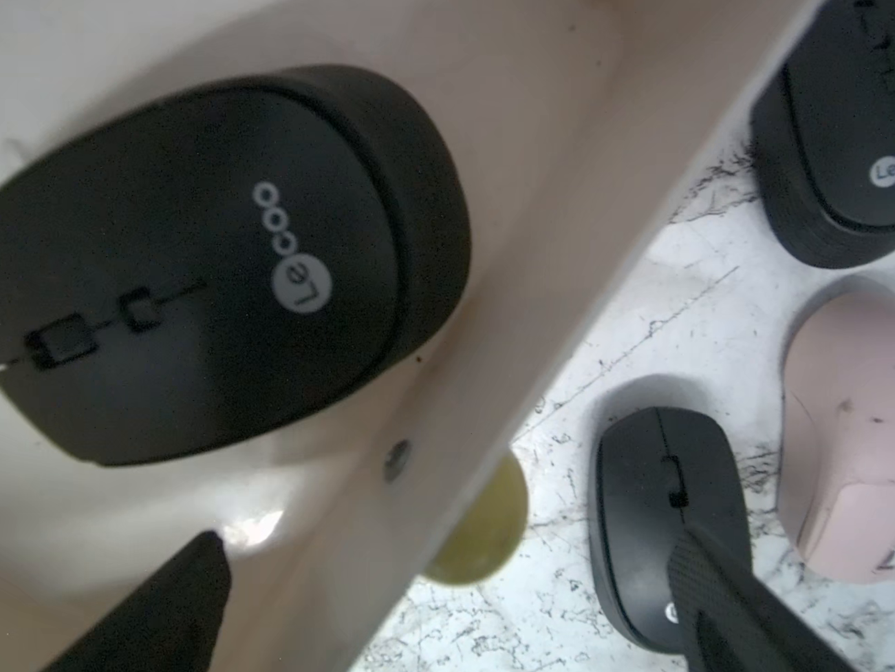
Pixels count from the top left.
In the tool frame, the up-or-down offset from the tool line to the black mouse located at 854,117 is 7.1 centimeters up.
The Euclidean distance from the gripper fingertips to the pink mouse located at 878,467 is 17.0 centimeters.
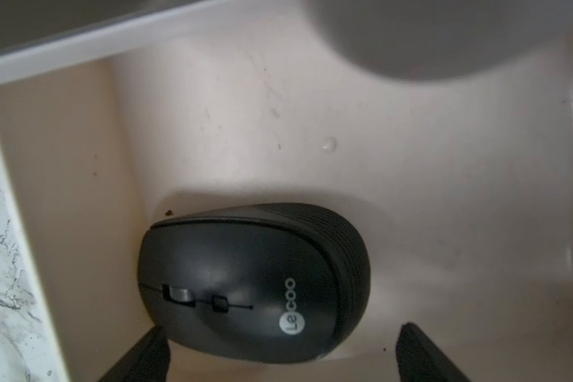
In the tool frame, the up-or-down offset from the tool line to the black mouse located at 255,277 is 1.0 centimeters up.
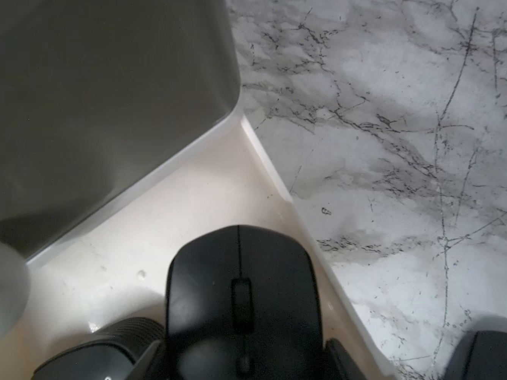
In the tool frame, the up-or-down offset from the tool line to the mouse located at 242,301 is 2.6 centimeters up.
